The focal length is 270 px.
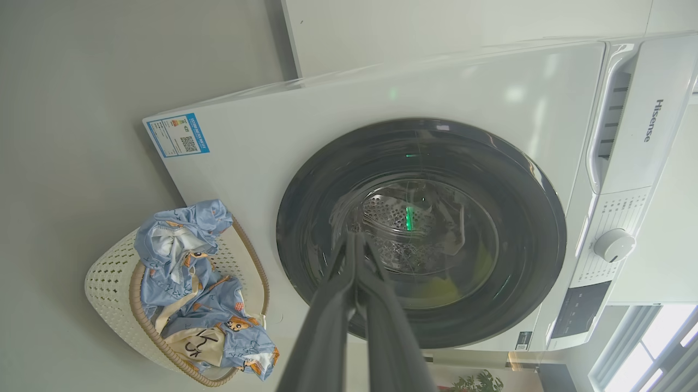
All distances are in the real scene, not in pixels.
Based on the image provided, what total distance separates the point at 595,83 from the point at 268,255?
58.5cm

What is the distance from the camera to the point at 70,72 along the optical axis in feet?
1.240

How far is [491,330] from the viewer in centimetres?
49.5

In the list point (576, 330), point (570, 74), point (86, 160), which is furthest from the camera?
point (576, 330)

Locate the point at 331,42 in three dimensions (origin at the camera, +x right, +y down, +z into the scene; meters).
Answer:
(-0.060, -0.572, 0.917)

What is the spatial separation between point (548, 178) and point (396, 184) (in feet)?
0.719

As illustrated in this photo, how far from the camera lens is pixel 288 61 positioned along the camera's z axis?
107.5cm

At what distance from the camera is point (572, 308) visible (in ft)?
1.611

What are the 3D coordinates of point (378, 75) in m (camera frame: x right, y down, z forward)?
(0.040, -0.177, 0.359)

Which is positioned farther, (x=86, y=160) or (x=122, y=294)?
(x=86, y=160)

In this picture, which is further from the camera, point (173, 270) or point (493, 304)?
point (493, 304)

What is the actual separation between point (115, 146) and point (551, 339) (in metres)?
0.903

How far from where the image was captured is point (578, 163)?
0.360 m

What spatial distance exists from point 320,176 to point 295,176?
0.040 meters

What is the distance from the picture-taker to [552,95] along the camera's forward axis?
326 millimetres

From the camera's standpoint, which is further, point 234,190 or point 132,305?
point 234,190

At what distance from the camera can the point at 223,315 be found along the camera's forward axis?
500 mm

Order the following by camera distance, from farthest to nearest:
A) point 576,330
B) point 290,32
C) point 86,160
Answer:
point 290,32 → point 576,330 → point 86,160

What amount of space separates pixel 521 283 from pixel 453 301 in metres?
0.127

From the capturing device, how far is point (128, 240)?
15.78 inches

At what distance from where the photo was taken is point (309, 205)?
17.64 inches

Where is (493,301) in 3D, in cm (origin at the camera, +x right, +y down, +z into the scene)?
(25.9, 17.0, 47.4)

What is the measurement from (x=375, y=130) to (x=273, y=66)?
2.679ft
